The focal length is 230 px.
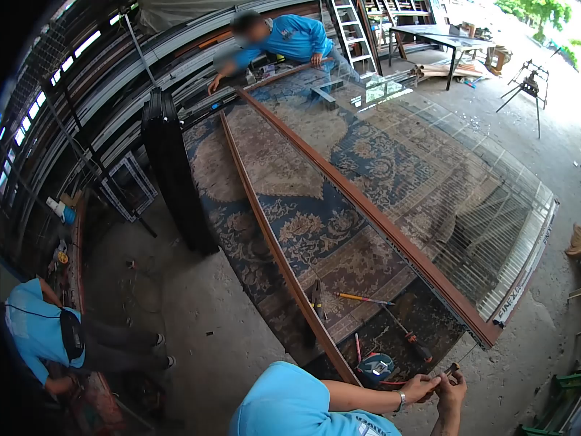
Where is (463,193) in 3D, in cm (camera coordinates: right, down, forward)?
(60.7, -8.8, 62.1)

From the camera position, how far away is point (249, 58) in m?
1.412

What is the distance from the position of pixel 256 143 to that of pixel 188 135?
59.7 centimetres

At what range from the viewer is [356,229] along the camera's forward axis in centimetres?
70.6

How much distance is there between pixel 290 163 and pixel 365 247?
490 mm

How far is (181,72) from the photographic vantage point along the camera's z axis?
1.805 metres

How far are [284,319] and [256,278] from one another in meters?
0.162

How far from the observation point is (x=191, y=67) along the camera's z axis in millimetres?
1889

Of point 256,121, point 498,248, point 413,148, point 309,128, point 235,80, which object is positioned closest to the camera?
point 498,248

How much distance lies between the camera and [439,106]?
198.7cm

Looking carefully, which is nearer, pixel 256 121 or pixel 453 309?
pixel 453 309

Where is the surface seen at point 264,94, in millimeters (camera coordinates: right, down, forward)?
(-217, -867, 1418)

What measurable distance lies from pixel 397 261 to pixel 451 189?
1.190ft

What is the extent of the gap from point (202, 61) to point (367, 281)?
2657 mm

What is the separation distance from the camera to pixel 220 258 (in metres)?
1.603

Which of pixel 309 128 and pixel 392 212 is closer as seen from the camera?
pixel 392 212

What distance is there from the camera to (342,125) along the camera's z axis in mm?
1009

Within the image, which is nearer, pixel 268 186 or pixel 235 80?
pixel 268 186

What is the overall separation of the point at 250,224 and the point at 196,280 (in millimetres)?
1041

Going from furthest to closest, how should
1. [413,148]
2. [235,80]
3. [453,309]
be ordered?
[235,80] → [413,148] → [453,309]

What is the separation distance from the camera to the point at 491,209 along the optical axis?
0.554 meters

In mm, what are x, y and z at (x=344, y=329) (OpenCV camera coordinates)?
(138, 310, 551)

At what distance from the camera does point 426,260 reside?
0.534 m
